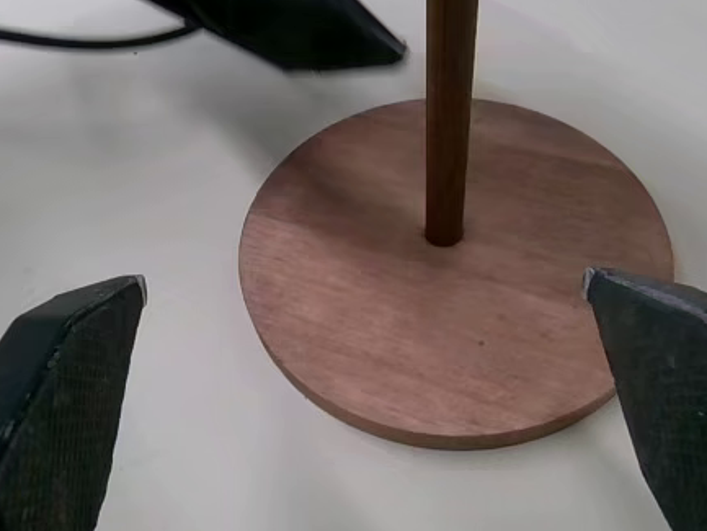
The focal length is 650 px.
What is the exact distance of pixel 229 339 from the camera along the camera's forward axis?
0.215 meters

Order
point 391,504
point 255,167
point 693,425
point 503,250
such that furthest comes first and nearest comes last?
point 255,167 → point 503,250 → point 391,504 → point 693,425

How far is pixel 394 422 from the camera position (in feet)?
0.605

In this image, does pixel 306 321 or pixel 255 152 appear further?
pixel 255 152

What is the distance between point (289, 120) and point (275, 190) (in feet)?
0.167

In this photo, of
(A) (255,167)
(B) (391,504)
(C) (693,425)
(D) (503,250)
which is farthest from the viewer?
(A) (255,167)

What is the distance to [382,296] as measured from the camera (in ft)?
0.688

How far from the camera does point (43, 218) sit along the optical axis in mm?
254

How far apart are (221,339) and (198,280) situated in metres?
0.027

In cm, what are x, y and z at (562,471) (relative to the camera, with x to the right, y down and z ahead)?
(5.6, 5.5, 18.0)

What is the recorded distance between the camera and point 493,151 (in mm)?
244

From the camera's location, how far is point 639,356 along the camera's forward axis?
90mm

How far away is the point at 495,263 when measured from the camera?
21.4 centimetres

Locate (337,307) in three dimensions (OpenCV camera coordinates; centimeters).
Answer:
(-0.6, 1.4, 20.9)

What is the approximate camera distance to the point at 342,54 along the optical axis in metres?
0.153

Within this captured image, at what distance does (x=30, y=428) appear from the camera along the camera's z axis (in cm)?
6.1

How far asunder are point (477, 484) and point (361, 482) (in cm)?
3.1

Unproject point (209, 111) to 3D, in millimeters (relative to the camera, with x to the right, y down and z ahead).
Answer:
(-65, -69, 284)

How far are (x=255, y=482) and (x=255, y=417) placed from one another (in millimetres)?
20

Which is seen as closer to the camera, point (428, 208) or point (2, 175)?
point (428, 208)

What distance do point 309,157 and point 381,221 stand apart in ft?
0.143

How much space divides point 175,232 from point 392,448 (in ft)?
0.385

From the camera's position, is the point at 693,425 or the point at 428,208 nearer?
the point at 693,425
